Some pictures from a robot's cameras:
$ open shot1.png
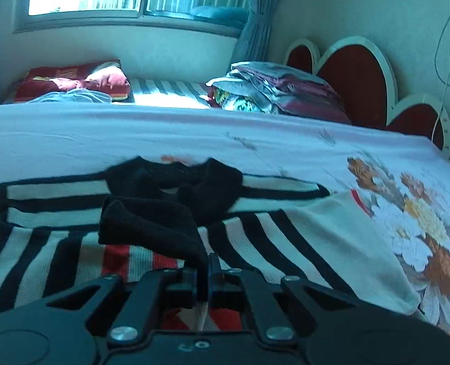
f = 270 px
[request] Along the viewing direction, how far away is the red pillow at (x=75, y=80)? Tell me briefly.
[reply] Around 1202 millimetres.
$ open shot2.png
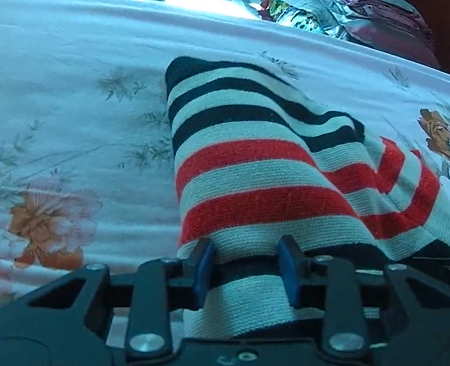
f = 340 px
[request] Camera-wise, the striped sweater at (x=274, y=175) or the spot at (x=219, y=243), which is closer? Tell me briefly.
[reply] The spot at (x=219, y=243) is the nearer one.
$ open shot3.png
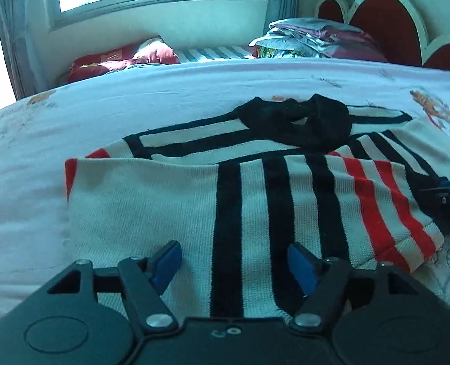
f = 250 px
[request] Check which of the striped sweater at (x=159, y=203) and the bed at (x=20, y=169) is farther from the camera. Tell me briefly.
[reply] The bed, I'd say.
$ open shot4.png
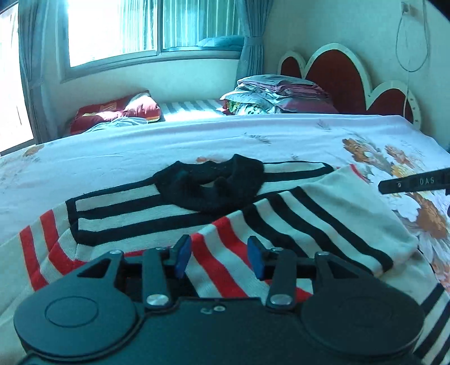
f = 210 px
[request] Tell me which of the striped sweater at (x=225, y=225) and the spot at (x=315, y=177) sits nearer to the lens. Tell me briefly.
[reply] The striped sweater at (x=225, y=225), I think.
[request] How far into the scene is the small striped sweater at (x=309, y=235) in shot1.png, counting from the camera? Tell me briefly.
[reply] Somewhere near 264 millimetres.
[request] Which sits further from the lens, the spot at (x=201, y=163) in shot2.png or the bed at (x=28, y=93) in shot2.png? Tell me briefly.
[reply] The bed at (x=28, y=93) in shot2.png is deeper.
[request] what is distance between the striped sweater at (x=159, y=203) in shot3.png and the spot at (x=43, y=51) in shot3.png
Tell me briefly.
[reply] Just about 1853 millimetres.
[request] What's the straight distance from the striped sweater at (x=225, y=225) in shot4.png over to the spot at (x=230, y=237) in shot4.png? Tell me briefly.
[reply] I get 14 millimetres.
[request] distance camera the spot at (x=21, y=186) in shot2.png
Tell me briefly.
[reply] About 202 millimetres from the camera.
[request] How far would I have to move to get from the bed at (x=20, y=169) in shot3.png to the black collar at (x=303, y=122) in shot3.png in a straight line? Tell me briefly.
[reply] 338 millimetres or so.
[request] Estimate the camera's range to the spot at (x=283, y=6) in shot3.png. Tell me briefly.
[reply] Close to 1522 millimetres.
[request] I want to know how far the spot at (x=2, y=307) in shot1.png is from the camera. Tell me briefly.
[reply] Depth: 116 millimetres.
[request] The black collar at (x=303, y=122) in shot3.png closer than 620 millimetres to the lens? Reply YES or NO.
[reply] YES.
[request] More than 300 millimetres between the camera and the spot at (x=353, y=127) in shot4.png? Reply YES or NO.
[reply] YES.
